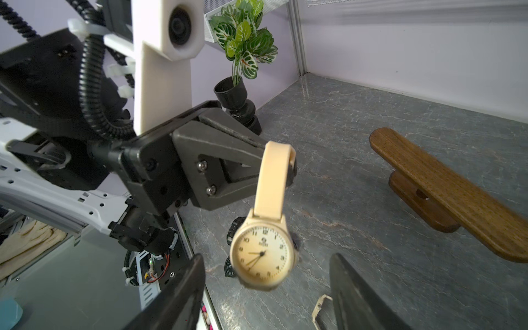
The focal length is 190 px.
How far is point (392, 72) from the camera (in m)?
0.562
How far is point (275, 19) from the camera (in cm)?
69.7
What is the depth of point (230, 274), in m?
0.364
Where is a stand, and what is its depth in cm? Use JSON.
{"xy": [458, 194], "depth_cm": 26.9}
